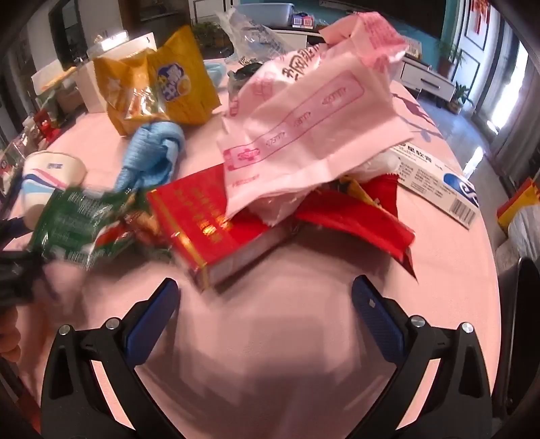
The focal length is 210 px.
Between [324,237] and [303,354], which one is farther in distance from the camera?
[324,237]

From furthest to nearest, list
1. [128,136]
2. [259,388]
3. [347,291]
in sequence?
[128,136], [347,291], [259,388]

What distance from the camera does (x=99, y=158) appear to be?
0.142m

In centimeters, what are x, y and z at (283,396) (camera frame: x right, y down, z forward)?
(0.6, 7.2, 6.2)

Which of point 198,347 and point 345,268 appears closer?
point 198,347

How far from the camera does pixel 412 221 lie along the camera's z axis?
4.18 inches

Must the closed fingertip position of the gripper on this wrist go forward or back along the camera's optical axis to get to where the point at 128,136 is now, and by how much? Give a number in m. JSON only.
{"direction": "forward", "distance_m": 0.024}

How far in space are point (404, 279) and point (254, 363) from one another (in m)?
0.084

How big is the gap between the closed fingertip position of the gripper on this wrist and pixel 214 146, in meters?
0.095

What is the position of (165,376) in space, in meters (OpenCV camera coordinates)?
(-0.046, 0.071, 0.065)

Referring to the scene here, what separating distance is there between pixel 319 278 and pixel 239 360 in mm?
51

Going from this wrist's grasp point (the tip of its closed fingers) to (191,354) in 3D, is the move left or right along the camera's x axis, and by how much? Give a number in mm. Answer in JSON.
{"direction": "left", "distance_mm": 34}

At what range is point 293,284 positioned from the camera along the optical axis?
0.089 metres

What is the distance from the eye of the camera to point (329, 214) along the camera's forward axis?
80mm

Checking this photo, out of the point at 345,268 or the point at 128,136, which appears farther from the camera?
the point at 128,136

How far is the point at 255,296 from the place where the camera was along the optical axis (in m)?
0.086

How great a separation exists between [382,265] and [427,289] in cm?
3.1

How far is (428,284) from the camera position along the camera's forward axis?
0.083 m

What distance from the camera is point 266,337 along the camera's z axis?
77mm

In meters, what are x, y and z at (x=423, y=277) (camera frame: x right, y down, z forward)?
(0.084, 0.031, 0.086)

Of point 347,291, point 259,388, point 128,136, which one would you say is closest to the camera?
point 259,388

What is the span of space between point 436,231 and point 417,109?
0.608 ft

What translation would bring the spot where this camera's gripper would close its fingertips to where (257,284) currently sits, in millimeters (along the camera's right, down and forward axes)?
(-6, -8, -40)

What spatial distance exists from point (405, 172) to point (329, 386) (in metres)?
0.137

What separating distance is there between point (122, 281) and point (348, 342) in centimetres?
11.5

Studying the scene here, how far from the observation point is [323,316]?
82 mm

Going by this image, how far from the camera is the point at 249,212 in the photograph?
0.281ft
